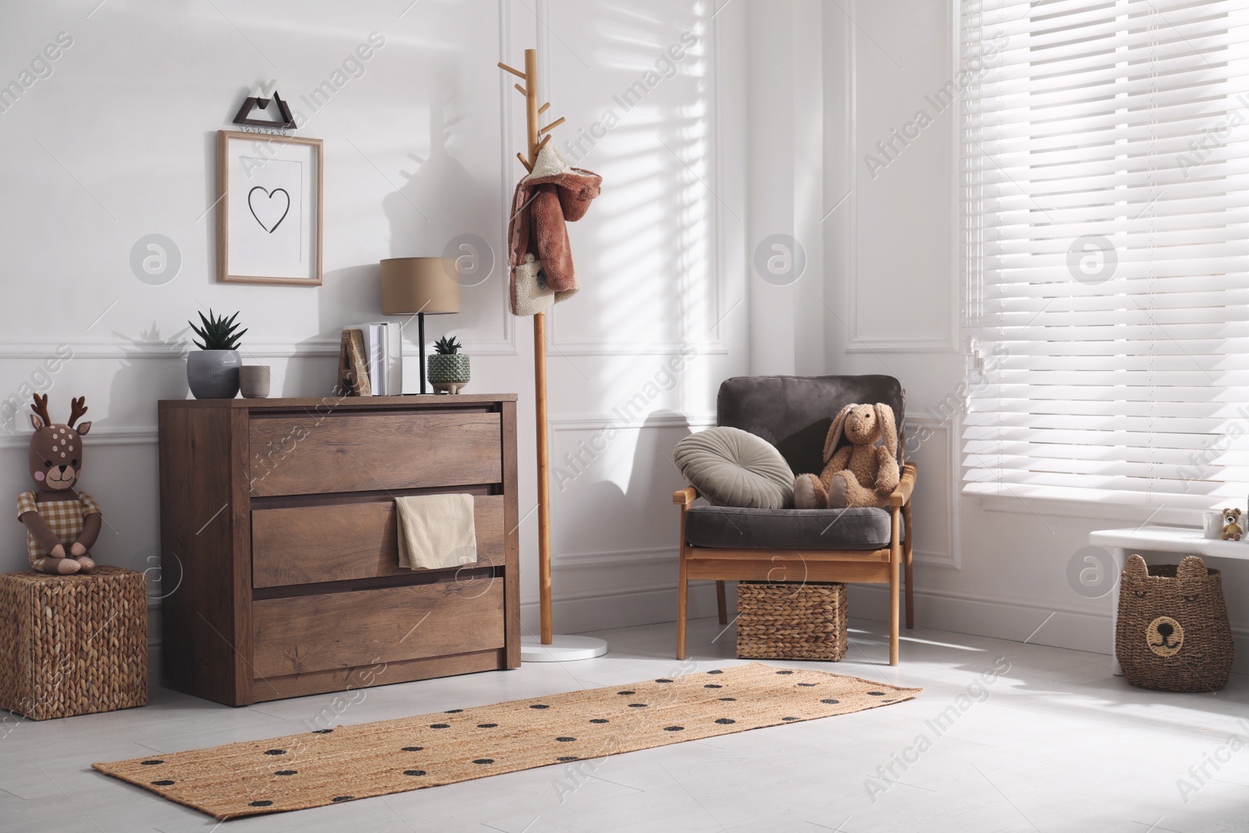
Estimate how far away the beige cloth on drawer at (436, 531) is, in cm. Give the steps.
Edges: (397, 531), (475, 531)
Physical span ≈ 23.5 cm
Span in the image = 475 − 397 = 78 px
Focal length ≈ 1220 px
Distance = focal length × physical span ÷ span in the image = 1220 × 23.5 ÷ 78 = 367.6 cm
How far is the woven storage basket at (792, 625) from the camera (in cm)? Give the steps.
Edges: (736, 621), (847, 621)
Physical span ≈ 36.4 cm
Span in the image = 847 − 736 = 111 px
Distance = focal length × physical span ÷ span in the image = 1220 × 36.4 ÷ 111 = 400.1 cm
